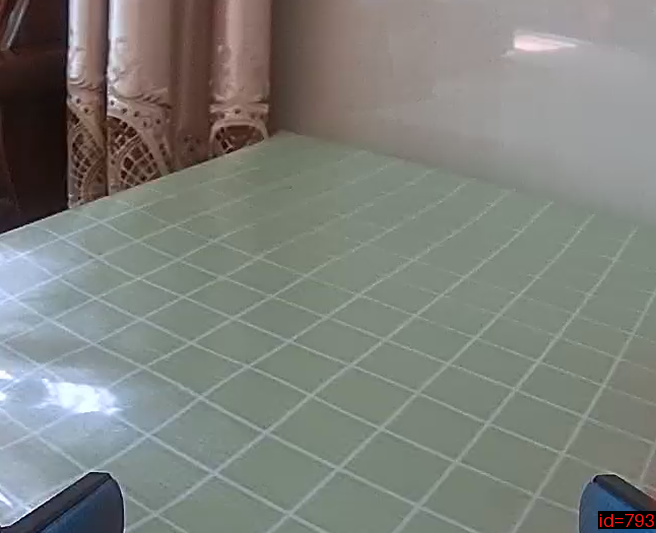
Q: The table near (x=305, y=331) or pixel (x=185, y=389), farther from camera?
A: table near (x=305, y=331)
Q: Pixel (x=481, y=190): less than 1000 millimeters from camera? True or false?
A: True
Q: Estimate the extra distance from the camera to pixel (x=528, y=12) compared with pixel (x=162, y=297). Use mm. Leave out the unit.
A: 214
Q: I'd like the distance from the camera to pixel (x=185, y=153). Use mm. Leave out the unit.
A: 777
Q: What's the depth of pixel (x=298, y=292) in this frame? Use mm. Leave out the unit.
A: 438
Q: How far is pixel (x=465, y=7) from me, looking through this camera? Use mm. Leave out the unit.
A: 664
